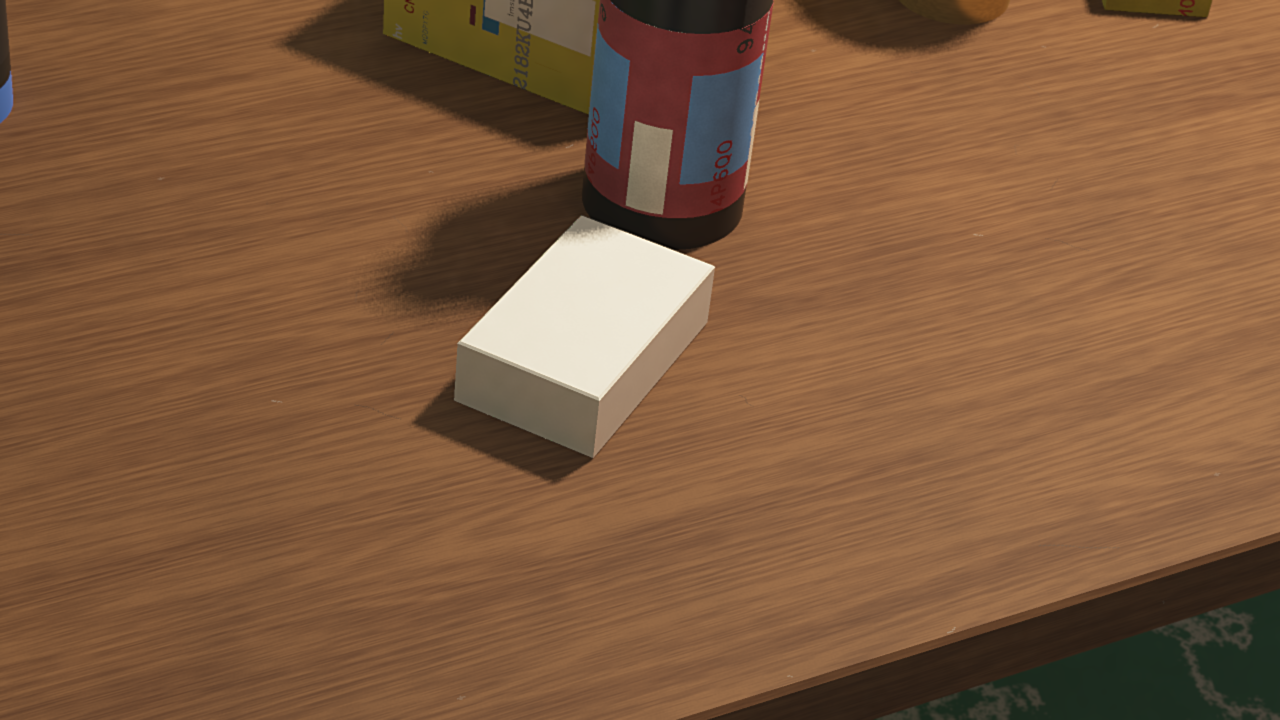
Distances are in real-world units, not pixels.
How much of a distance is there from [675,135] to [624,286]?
0.067m

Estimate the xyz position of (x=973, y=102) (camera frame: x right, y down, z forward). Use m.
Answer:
(0.140, -0.108, 1.055)

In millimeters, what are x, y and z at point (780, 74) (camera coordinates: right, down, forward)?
(59, -120, 1058)

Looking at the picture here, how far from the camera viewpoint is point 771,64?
106.4cm

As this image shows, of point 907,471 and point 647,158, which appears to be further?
point 647,158

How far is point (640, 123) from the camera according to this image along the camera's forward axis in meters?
0.923

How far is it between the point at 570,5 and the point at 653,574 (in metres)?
0.276

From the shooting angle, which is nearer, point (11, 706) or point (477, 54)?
point (11, 706)

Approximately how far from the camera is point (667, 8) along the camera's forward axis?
89.0 centimetres

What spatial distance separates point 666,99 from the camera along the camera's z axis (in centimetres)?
91.3

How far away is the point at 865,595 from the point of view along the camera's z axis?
81.9 centimetres

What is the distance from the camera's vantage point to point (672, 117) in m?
0.917

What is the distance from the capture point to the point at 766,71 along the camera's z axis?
3.475ft

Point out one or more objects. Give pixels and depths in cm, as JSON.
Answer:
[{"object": "box", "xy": [583, 335], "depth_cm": 86.7}]

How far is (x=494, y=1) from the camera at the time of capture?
1013 mm

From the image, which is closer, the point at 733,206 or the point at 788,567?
the point at 788,567

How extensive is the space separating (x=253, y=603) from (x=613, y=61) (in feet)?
0.821

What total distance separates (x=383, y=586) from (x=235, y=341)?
0.435 feet
